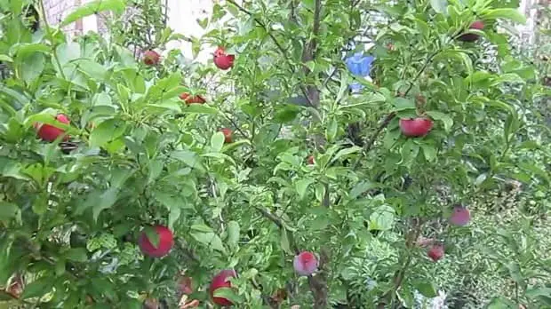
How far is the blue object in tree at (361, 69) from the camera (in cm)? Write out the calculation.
Endpoints: (358, 52), (358, 92)
Actual size: about 6.7 cm
Size in the image = 92 - 52 = 40 px
Focal length: about 610 px
Distance from the camera = focal length * actual size / size in the image = 610 * 6.7 / 40 = 102.2 cm
